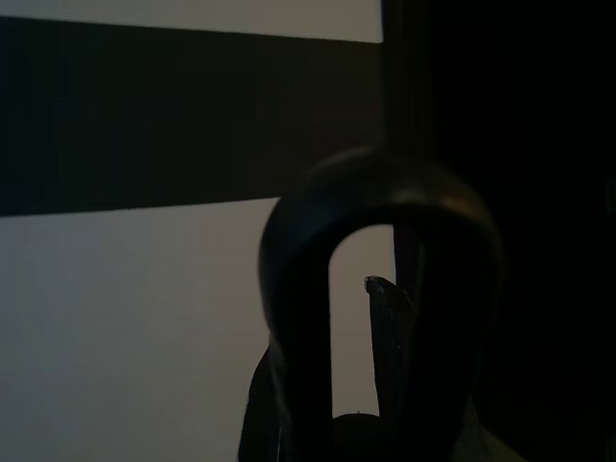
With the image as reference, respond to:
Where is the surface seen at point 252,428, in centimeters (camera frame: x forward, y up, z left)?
(6.8, -3.3, 0.9)

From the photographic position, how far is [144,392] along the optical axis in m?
0.44

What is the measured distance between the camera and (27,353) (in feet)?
1.31

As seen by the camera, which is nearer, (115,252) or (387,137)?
(115,252)

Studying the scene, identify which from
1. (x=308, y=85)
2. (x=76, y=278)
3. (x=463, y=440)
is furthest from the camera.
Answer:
(x=308, y=85)

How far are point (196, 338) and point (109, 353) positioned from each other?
0.09 meters

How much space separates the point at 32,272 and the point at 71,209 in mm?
71

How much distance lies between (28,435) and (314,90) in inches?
19.28

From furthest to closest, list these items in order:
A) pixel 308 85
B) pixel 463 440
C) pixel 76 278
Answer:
pixel 308 85, pixel 76 278, pixel 463 440

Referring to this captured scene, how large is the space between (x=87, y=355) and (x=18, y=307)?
82mm

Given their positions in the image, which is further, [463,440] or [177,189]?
[177,189]

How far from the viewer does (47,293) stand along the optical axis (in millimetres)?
403

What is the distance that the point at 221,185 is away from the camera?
0.47 metres

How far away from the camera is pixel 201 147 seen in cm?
45.7

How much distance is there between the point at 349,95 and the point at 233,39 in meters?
0.16

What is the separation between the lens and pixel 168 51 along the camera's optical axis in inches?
17.46

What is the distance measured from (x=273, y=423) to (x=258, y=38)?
488 millimetres

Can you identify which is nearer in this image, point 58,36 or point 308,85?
point 58,36

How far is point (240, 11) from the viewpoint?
46.7 cm

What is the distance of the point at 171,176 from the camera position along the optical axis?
446 mm

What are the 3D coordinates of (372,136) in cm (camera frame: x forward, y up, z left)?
(53.3, 12.7, -8.7)

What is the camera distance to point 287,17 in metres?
0.48

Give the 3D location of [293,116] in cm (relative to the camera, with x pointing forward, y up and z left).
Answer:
(49.3, 14.2, 1.8)
